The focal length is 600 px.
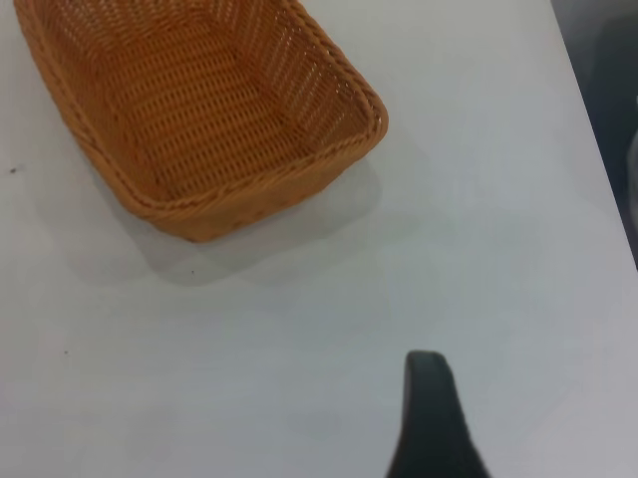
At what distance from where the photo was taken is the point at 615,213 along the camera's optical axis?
52.3cm

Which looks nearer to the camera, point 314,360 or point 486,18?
point 314,360

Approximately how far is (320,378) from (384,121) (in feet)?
0.621

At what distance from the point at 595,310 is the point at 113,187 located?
36.6cm

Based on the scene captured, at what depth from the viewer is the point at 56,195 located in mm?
483

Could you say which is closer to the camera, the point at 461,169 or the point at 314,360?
the point at 314,360

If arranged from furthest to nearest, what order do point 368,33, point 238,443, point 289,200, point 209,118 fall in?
point 368,33
point 209,118
point 289,200
point 238,443

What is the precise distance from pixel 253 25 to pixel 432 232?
0.239 meters

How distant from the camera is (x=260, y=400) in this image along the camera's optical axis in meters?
0.417

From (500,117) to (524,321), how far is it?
20.5cm

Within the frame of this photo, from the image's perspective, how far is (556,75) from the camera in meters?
0.599

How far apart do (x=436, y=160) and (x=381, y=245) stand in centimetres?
10.3

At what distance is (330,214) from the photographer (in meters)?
0.497

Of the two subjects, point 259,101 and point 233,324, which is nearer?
point 233,324

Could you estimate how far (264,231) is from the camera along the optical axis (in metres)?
0.484

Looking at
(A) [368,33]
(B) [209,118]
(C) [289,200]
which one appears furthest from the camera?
(A) [368,33]

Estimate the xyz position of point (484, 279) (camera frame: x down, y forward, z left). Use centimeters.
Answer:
(2.8, 47.8, -13.4)

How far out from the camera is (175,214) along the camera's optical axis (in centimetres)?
37.7

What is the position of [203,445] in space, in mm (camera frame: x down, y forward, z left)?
(132, 399, 72)

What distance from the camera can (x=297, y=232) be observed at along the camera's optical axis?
48.6 cm

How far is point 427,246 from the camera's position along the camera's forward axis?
489 mm

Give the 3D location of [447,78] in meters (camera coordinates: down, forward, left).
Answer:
(-0.160, 0.585, -0.128)

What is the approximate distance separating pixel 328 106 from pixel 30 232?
250 millimetres
